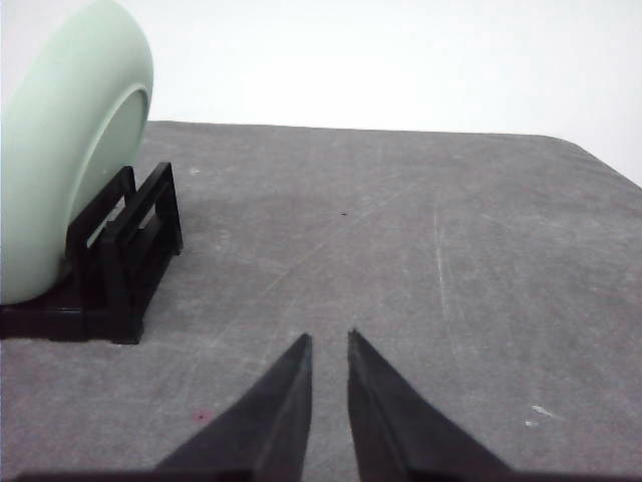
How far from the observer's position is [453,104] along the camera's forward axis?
27.61 inches

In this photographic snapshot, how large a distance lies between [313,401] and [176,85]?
56.8 cm

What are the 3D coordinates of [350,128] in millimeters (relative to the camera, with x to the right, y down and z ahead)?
(33, -176, 714)

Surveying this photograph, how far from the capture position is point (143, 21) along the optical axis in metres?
0.631

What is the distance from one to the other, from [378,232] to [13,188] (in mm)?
296

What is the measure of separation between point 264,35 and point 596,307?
0.540 meters

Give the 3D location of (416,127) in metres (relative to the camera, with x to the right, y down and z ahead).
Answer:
(0.137, -0.178, 0.717)

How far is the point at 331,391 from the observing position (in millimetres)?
268

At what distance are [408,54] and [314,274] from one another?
0.438 metres

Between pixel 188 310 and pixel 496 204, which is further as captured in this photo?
pixel 496 204

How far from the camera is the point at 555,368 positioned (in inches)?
11.56

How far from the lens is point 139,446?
0.757ft

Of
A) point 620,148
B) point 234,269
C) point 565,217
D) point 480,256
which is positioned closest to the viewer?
point 234,269

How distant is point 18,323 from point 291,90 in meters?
0.505

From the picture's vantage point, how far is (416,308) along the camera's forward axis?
338 millimetres

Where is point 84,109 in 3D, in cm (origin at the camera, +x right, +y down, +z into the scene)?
(-12.0, -6.3, 22.3)

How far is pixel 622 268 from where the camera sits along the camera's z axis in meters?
0.401

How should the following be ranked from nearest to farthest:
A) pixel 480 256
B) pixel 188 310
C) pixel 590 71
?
pixel 188 310 < pixel 480 256 < pixel 590 71

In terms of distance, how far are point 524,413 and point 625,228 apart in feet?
0.998

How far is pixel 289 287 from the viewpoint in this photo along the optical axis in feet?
1.153

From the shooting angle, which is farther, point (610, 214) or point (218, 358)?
point (610, 214)

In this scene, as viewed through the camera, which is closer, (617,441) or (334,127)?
(617,441)

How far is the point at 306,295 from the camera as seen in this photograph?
34.4cm
